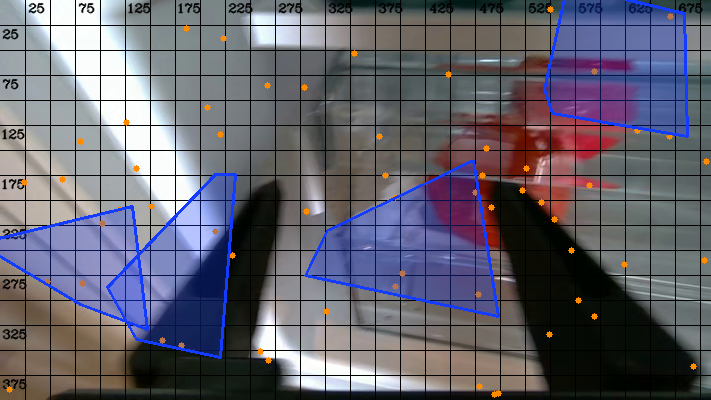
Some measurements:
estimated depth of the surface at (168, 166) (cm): 9.3
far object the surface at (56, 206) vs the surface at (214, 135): surface at (56, 206)
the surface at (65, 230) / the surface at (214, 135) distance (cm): 14.2
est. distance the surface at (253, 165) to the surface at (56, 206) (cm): 12.4
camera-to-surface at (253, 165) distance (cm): 11.8
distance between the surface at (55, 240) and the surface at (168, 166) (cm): 15.3
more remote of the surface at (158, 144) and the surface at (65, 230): surface at (65, 230)
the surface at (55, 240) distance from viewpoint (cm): 19.2
